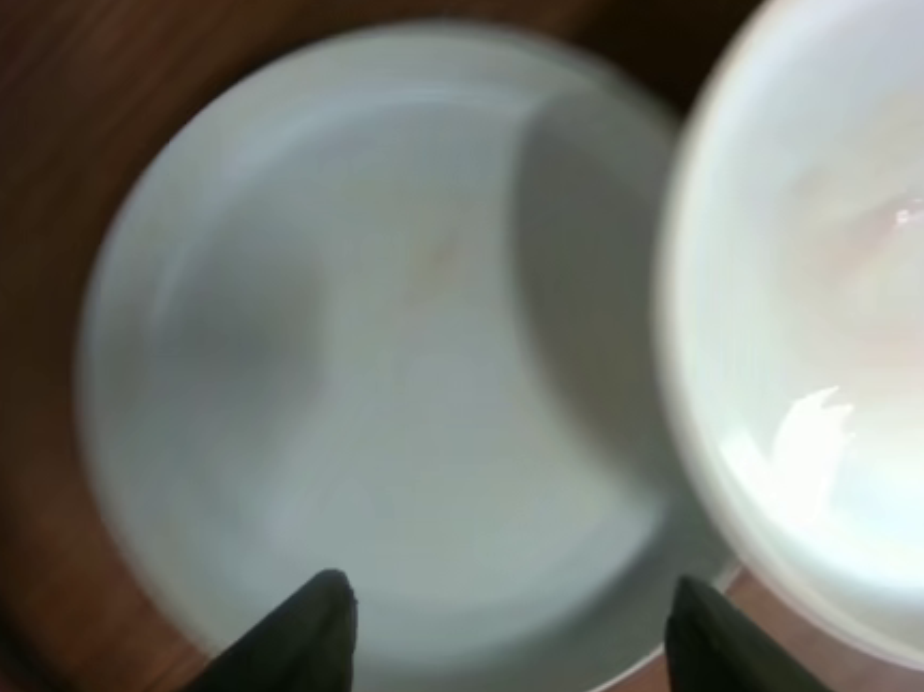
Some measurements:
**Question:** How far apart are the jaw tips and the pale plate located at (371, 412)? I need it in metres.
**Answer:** 0.120

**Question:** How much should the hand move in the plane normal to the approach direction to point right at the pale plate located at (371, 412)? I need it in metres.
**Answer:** left: 0.040, then down: 0.031

